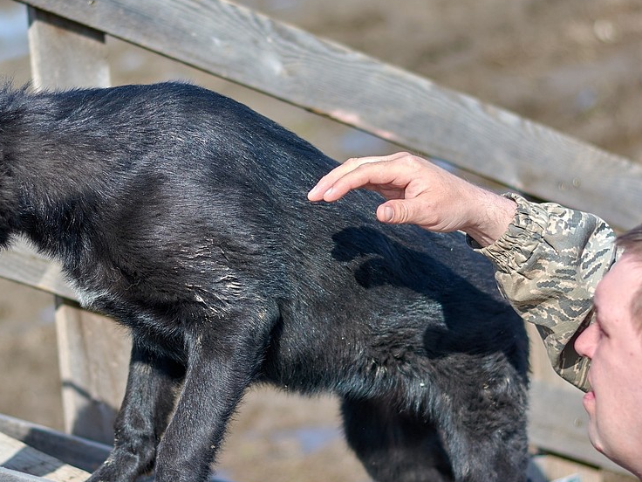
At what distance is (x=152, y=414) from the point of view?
10.9 feet

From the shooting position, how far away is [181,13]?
346 centimetres

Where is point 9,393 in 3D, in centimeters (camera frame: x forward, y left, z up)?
(653, 187, -91)

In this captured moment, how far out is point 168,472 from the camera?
2771mm

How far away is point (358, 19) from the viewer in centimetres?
1195

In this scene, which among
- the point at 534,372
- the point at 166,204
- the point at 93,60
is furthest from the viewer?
the point at 534,372

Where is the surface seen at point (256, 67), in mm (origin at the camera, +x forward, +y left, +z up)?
(3576, 209, 565)

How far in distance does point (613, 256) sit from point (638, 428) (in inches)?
26.2

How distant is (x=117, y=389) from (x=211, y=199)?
49.7 inches

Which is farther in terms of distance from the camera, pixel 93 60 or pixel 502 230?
pixel 93 60

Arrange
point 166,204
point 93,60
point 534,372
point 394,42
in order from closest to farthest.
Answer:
point 166,204 → point 93,60 → point 534,372 → point 394,42

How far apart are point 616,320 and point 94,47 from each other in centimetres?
207

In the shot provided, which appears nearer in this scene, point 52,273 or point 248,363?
point 248,363

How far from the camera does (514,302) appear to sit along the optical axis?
2666mm

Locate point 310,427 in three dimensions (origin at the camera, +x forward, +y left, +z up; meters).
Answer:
(6.47, 0.06, -1.09)

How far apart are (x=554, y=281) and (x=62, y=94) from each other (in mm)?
1486

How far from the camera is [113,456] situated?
3254 millimetres

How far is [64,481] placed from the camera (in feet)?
10.4

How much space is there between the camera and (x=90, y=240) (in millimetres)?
2997

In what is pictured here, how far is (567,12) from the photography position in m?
12.1

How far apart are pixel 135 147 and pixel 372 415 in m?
1.40

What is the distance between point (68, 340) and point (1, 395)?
294 centimetres

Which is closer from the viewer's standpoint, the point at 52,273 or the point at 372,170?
the point at 372,170
